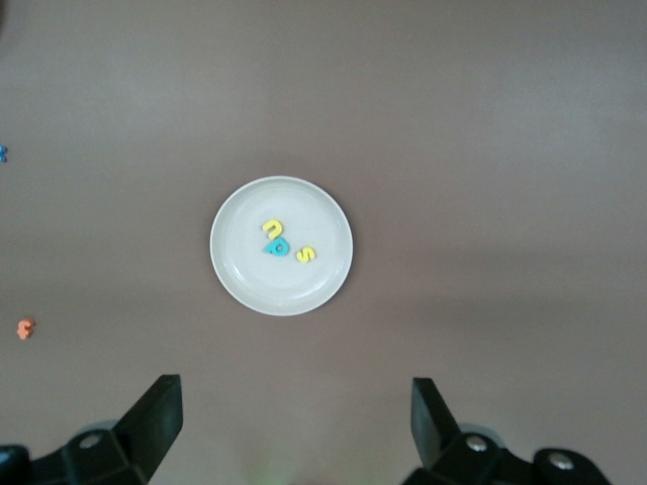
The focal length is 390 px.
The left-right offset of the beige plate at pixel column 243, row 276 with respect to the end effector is 10.6 cm to the left.
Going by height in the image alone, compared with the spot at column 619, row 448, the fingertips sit higher.
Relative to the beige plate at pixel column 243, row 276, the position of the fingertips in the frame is lower.
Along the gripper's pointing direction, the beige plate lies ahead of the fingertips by 40.3 cm.
